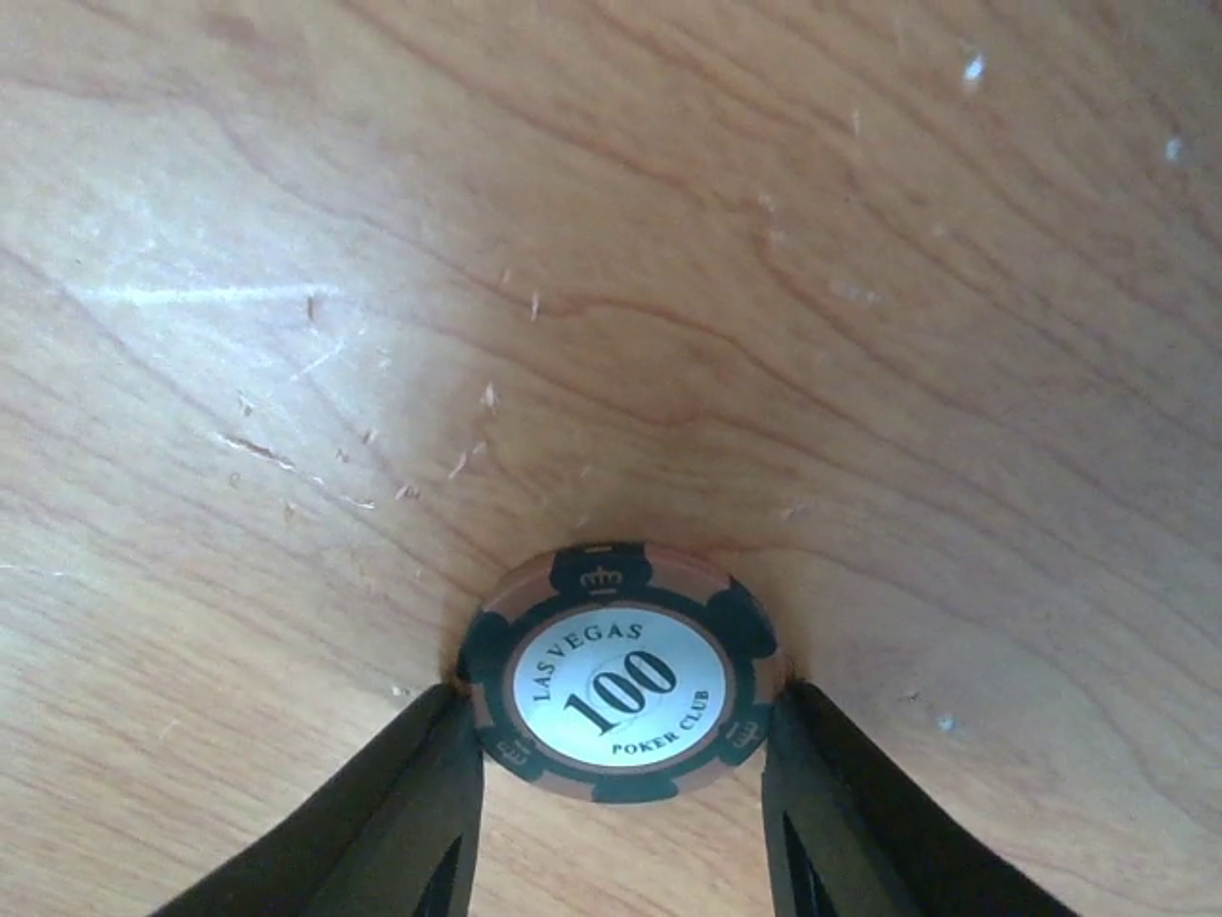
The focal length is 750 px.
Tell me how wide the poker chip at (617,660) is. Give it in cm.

About 3.7 cm

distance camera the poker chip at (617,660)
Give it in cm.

About 8.6 cm

